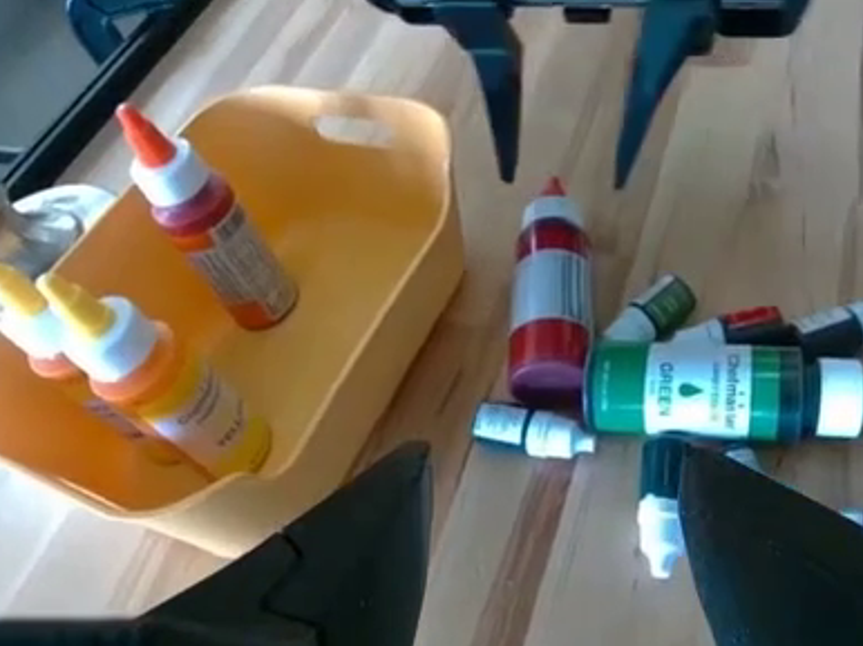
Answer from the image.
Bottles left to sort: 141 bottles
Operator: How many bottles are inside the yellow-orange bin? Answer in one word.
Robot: Three
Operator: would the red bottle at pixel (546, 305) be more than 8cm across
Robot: no
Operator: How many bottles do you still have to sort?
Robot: I still have 141 bottles to sort.
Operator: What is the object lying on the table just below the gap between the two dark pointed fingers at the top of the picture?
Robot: It is a red squeeze bottle with a white cap and a red tip.
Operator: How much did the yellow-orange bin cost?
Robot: I can't tell its price.
